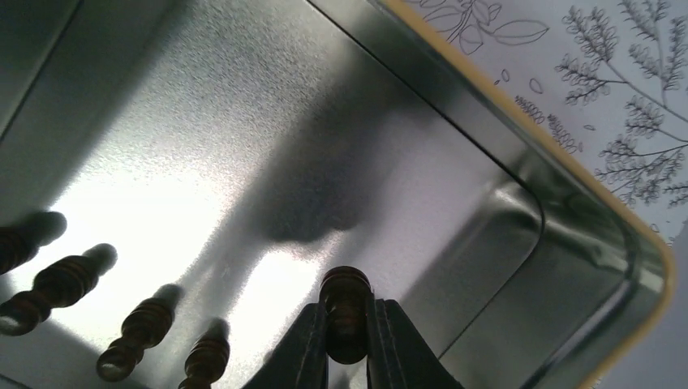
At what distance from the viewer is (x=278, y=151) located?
0.12 metres

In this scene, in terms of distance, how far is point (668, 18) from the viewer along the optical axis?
0.13 m

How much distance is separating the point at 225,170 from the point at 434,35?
85 millimetres

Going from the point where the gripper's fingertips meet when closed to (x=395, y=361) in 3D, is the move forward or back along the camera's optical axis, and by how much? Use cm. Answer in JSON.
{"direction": "back", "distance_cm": 3.3}

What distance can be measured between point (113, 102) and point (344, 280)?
0.315ft

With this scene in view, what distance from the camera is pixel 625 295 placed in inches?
3.86

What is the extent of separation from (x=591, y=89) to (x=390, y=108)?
0.08m

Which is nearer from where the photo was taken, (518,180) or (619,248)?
(619,248)

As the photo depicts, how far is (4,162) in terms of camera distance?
0.12 metres

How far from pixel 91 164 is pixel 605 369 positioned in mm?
171

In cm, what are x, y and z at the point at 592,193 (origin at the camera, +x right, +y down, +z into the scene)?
(6.0, -0.1, 8.3)

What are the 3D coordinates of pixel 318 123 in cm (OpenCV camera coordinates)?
(-1.0, -2.6, 12.3)

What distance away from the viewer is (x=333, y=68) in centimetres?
11.8

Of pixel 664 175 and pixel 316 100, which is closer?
pixel 316 100

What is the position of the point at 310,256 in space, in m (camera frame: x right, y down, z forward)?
(-0.014, 0.023, 0.135)

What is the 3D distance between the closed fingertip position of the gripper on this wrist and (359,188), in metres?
0.05

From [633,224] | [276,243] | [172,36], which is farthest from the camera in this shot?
[276,243]

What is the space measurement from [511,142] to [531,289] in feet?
0.19

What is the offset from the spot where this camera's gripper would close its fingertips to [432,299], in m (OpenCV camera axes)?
(0.034, 0.008, 0.049)

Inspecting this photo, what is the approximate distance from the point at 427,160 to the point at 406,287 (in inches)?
2.04

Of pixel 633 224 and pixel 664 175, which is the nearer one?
pixel 633 224

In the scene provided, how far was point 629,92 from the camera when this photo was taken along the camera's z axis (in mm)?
135

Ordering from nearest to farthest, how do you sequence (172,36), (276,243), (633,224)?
(633,224)
(172,36)
(276,243)

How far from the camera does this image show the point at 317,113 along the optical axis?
0.399ft

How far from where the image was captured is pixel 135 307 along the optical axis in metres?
0.13

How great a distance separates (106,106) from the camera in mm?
115

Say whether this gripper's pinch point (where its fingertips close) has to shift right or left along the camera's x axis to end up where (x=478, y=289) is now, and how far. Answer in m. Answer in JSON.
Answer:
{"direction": "right", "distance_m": 0.053}
